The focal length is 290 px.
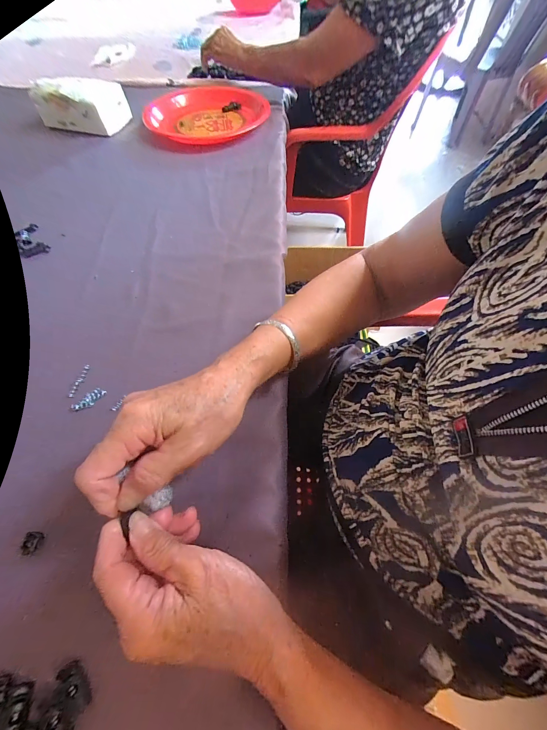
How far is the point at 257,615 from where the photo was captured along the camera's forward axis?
0.172m

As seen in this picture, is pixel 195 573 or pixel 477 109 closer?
pixel 195 573

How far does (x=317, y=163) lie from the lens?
749 mm

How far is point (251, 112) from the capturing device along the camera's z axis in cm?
64.6

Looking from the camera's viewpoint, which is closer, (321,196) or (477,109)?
(321,196)

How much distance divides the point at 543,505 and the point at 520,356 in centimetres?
7.9

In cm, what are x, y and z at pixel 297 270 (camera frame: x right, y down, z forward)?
(8.0, -31.0, 96.3)

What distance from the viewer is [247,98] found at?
65.4 centimetres

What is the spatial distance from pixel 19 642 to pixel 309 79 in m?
0.975

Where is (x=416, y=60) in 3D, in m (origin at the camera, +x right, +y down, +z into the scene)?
(0.298, -0.635, 0.610)

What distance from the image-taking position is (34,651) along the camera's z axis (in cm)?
20.5

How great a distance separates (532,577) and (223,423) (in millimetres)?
185

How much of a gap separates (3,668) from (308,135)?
92.9 centimetres

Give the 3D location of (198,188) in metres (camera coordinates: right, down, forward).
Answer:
(-0.124, -0.294, 0.487)

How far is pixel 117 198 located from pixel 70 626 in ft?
1.867

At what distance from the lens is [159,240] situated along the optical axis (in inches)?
17.22

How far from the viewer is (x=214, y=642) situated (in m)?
0.161

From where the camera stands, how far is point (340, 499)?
0.894 feet

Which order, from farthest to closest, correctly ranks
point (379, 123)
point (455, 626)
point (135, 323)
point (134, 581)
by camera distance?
1. point (379, 123)
2. point (135, 323)
3. point (455, 626)
4. point (134, 581)

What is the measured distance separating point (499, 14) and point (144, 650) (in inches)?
94.37

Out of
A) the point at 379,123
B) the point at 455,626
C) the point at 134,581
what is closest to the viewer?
the point at 134,581

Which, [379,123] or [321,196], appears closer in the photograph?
[379,123]

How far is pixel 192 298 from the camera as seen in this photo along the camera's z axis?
14.65 inches
